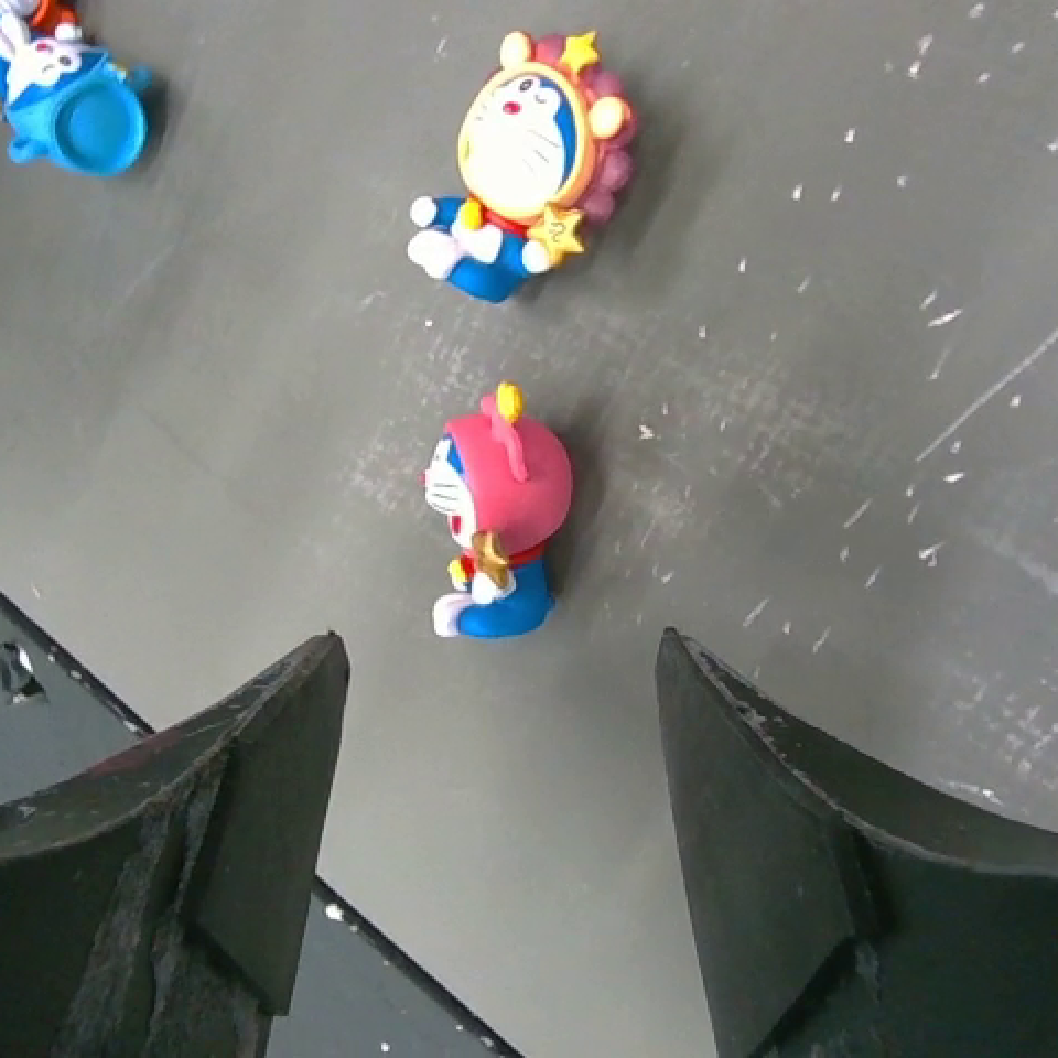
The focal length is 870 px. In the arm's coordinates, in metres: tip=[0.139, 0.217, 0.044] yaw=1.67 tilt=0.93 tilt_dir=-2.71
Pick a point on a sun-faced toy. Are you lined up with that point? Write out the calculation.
Sun-faced toy: pixel (549, 126)
Where the gripper would land if lowered straight down: (572, 629)
Error right in the image ≈ 0.006 m (as if seen from straight overhead; perspective puts the point's pixel left of the landing spot)
Error up in the image ≈ 0.092 m
Image right, in the arm's axes = (cos(yaw), sin(yaw)) = (cos(1.67), sin(1.67)) = (-0.099, 0.995)
Image up, in the arm's axes = (-sin(yaw), cos(yaw)) = (-0.995, -0.099)
Move = error right × image right + error up × image up = 0.006 × (-0.099, 0.995) + 0.092 × (-0.995, -0.099) = (-0.092, -0.003) m
New position = tip + move = (0.139, 0.217) + (-0.092, -0.003) = (0.047, 0.214) m
Length of the move = √((-0.092)² + (-0.003)²) = 0.092 m
Lined up (within 0.02 m)? 0.092 ≥ 0.02, so no
